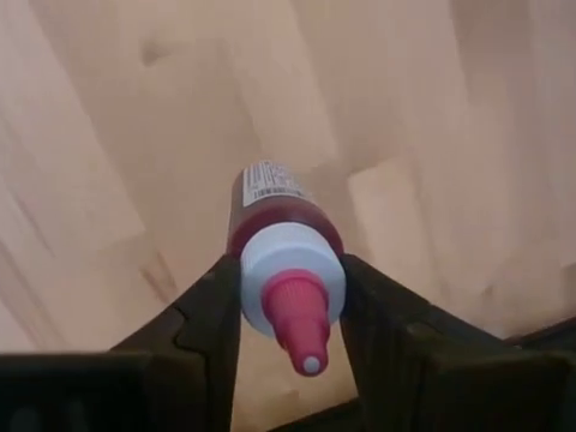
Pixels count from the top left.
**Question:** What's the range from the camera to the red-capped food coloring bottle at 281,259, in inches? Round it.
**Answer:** 3 in

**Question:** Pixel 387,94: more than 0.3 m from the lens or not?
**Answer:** No

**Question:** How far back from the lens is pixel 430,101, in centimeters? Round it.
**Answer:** 26 cm

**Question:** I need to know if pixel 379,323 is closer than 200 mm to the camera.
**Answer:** Yes

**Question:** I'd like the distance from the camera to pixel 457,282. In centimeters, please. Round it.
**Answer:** 31 cm

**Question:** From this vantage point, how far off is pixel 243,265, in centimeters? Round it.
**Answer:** 9 cm

